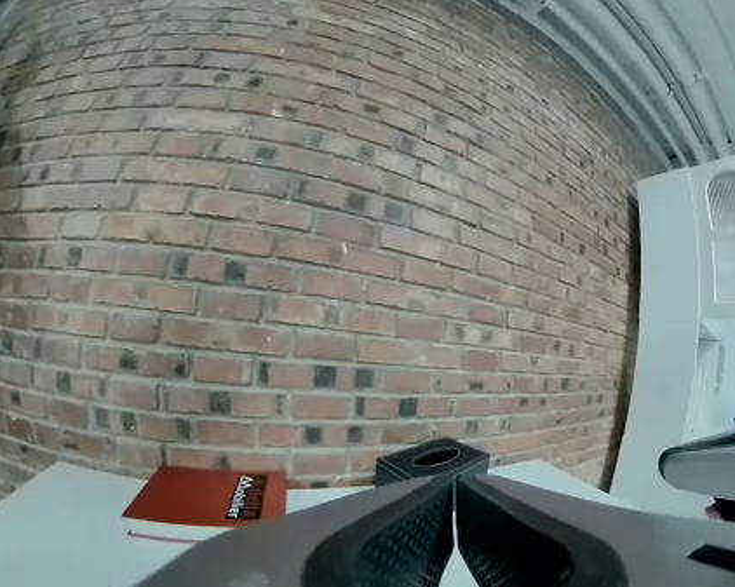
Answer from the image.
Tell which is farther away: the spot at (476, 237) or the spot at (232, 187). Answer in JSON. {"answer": "spot at (476, 237)"}
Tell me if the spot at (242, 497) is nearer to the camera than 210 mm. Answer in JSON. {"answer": false}
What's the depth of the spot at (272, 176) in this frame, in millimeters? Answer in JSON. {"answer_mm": 511}
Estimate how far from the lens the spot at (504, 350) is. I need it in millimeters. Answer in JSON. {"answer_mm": 584}
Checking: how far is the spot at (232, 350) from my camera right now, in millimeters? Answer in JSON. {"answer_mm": 462}
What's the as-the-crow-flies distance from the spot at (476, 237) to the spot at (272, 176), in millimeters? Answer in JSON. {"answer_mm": 454}
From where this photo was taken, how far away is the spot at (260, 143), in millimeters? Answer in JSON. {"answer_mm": 512}
